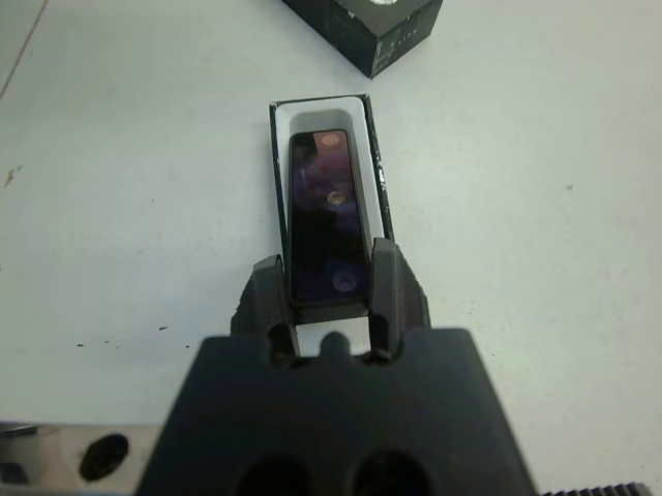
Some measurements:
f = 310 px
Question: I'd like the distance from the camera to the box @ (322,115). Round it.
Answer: 15 centimetres

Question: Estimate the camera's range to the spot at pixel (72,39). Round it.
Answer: 17 centimetres

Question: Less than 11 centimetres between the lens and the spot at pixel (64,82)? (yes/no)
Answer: no

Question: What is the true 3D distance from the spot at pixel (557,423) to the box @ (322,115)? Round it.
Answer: 18 centimetres

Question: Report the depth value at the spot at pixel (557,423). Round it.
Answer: 14 centimetres

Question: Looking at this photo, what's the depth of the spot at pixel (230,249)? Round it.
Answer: 15 centimetres

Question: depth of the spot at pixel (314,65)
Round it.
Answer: 17 centimetres

